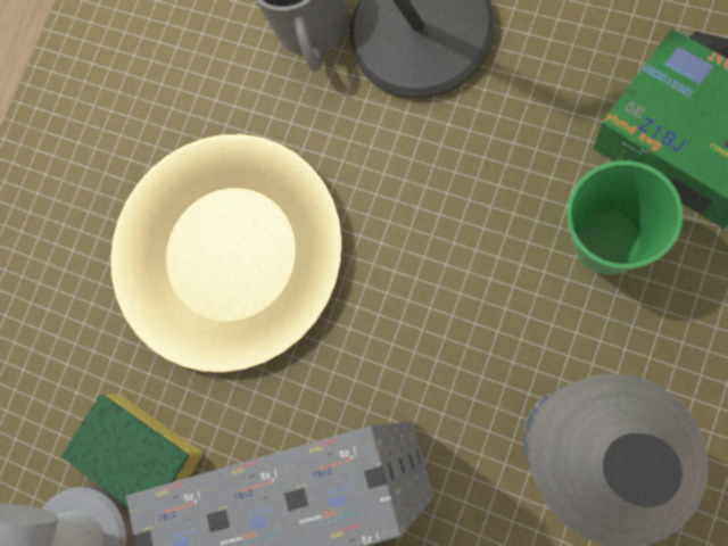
**Find the distance between the bottle located at x=612, y=454 and the camera.**
around 0.319 m

**Quick one: depth of the cup located at x=622, y=216?**
around 0.637 m

**Does the plate located at x=225, y=253 appear closer to the camera than the box located at x=295, y=496 in this picture? Answer yes or no.**
no

**Which is nearer in depth, pixel x=288, y=497 or pixel x=447, y=15?**
pixel x=288, y=497

**I'm checking: pixel x=532, y=493 further than 0.3 m from the camera? Answer yes or no.**
yes

**How far is the plate located at x=225, y=253 away from the bottle located at x=612, y=454?**
around 0.455 m

